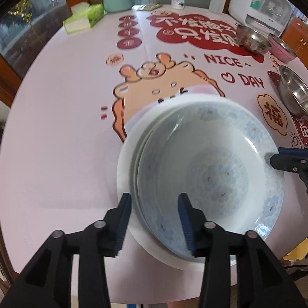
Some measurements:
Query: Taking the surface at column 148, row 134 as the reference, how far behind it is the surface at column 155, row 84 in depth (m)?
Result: 0.046 meters.
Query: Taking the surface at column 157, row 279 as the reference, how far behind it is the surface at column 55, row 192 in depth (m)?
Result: 0.031 meters.
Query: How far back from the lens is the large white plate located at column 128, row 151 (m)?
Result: 0.158 meters.
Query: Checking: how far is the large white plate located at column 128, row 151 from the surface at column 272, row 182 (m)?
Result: 0.185 meters.
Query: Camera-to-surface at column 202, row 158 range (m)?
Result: 0.160 meters.
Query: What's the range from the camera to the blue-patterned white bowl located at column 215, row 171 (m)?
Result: 0.156 meters.
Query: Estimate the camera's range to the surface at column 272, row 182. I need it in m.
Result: 0.138 meters.
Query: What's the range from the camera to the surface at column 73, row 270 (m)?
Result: 0.130 meters.
